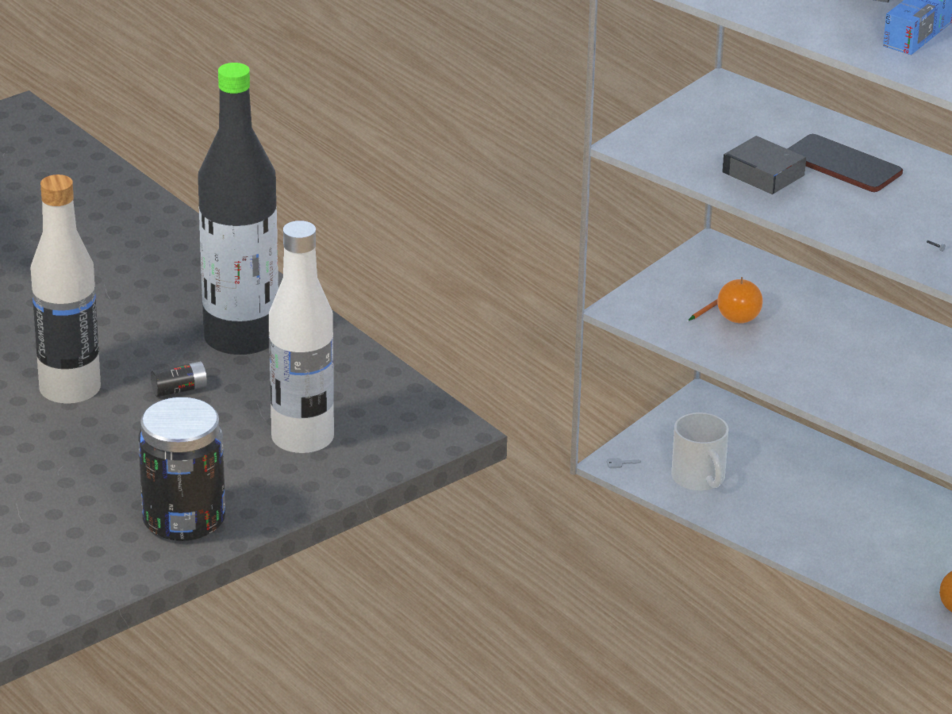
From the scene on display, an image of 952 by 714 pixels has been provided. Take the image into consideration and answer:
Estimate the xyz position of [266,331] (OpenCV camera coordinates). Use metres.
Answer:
(-0.210, -0.026, 3.099)

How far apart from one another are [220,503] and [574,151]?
2.525 m

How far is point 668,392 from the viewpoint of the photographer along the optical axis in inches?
184.15

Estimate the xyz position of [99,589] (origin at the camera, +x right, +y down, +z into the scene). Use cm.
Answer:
(-33.7, 20.8, 278.0)

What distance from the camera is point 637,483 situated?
4.460 m

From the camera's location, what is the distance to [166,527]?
111.35 inches

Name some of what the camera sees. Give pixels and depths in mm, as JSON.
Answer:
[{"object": "jar", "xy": [182, 469], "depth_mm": 2791}]

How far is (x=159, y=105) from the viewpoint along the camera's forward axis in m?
5.392

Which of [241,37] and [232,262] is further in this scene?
[241,37]

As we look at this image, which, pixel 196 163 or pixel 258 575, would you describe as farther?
pixel 196 163

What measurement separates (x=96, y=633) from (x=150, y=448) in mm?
173

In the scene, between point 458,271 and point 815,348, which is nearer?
point 815,348

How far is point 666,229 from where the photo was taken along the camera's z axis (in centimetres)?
507.4

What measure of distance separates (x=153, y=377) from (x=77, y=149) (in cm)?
49.7

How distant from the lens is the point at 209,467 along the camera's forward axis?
9.198ft

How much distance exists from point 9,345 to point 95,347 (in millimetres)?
136

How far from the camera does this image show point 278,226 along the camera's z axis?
506.1 cm

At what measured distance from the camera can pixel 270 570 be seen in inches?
169.02
